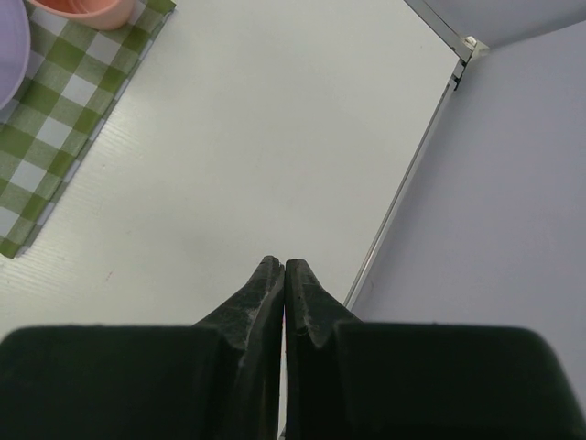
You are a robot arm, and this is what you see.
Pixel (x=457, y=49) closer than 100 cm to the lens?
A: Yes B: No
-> A
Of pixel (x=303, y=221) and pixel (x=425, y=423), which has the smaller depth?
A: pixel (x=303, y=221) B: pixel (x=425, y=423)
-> B
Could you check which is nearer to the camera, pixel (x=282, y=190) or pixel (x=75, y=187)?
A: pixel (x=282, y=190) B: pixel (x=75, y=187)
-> B
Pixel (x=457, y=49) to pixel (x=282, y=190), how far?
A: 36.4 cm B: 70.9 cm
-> A
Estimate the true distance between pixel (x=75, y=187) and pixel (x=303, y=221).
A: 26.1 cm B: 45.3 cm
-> A
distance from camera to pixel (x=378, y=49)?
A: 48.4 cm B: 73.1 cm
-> A
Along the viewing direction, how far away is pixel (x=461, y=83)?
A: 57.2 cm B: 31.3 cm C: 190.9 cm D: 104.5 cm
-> A
